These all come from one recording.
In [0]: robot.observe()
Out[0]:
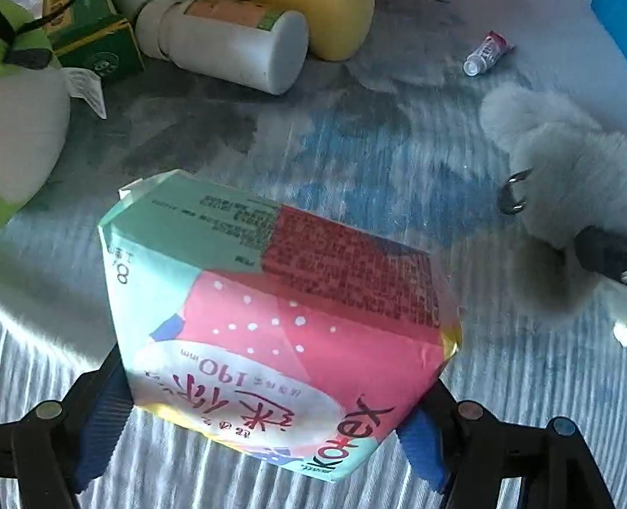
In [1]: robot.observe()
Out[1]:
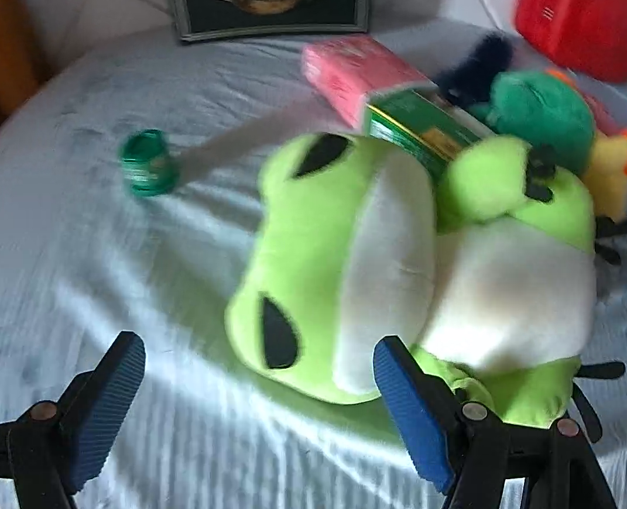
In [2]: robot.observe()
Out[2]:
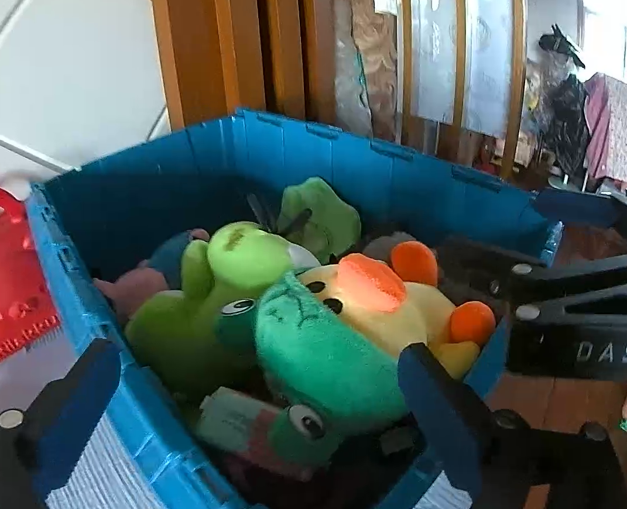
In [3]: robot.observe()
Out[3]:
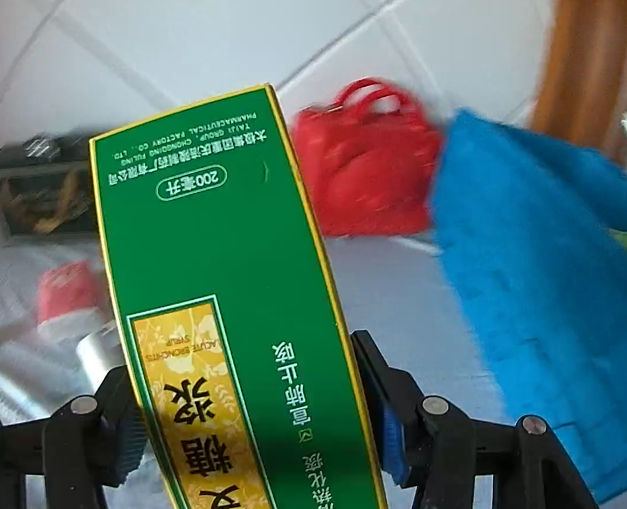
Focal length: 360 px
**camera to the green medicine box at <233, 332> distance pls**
approximately 0.083 m

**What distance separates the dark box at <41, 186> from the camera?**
approximately 0.484 m

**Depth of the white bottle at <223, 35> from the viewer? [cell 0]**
approximately 0.155 m

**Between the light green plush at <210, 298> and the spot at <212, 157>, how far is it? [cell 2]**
approximately 0.406 m

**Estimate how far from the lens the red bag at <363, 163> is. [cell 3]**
approximately 0.589 m

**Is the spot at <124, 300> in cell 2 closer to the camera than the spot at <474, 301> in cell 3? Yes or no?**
yes

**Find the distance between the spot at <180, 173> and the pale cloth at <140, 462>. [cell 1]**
approximately 0.239 m

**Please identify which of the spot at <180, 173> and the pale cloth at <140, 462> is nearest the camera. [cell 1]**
the pale cloth at <140, 462>

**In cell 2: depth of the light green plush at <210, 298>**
approximately 0.288 m

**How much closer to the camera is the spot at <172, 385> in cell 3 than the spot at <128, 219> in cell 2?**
0.459 m

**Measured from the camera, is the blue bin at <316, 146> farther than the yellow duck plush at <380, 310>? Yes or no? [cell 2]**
yes

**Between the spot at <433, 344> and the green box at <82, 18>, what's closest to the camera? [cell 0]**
the spot at <433, 344>

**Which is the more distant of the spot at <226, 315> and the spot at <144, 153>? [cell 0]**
the spot at <144, 153>

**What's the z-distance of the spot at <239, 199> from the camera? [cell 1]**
approximately 0.288 m

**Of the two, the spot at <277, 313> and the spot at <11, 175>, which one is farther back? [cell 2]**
the spot at <11, 175>

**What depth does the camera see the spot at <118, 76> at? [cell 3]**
approximately 0.517 m

